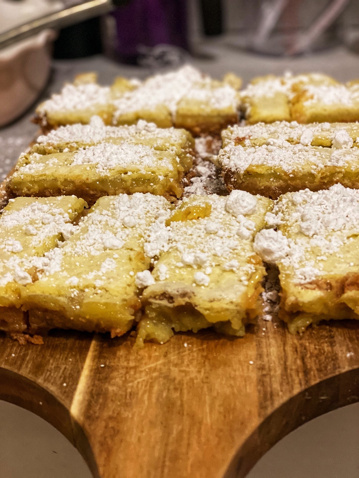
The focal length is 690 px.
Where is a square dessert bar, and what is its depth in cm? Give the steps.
Location: (98, 172)
Opposite edges: (9, 178), (183, 169)
Span in pixels = sqrt((183 - 9)^2 + (178 - 169)^2) = 174 px
True span: about 7.2 cm
Distance = focal length * true span / span in pixels = 690 * 7.2 / 174 = 28.6 cm
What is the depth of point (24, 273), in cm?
24.0
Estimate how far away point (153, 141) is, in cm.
30.0
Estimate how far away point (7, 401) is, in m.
0.244
